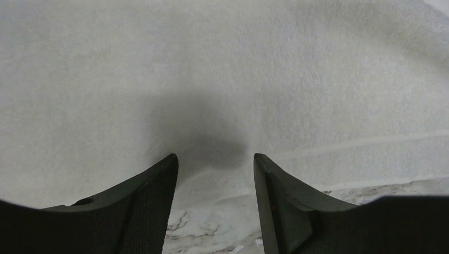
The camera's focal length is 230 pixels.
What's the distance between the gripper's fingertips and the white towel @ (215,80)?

About 49 millimeters from the white towel @ (215,80).

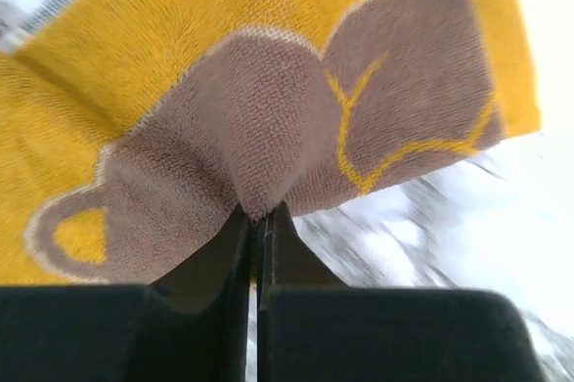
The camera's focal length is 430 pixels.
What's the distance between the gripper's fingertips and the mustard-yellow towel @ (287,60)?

About 53 millimeters from the mustard-yellow towel @ (287,60).

